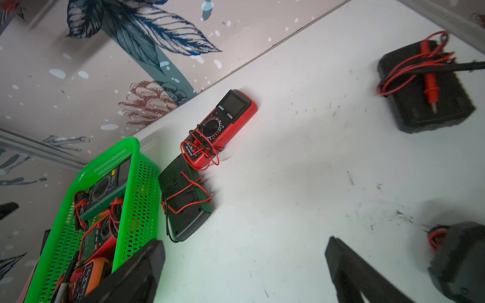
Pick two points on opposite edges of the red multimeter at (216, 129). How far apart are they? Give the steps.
Physical size ≈ 18.9 cm
Endpoints: (191, 166), (243, 93)
Size in pixels = √((243 - 191)² + (166 - 93)²) = 90 px
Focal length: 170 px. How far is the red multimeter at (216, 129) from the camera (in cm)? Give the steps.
Distance from the camera = focal length · physical size / size in pixels = 170 · 18.9 / 90 = 35.7 cm
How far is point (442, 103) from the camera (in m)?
0.207
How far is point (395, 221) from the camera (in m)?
0.206
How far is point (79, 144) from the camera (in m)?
0.687
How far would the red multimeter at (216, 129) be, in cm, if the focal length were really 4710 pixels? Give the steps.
Distance from the camera = focal length · physical size / size in pixels = 4710 · 18.9 / 90 = 989.1 cm
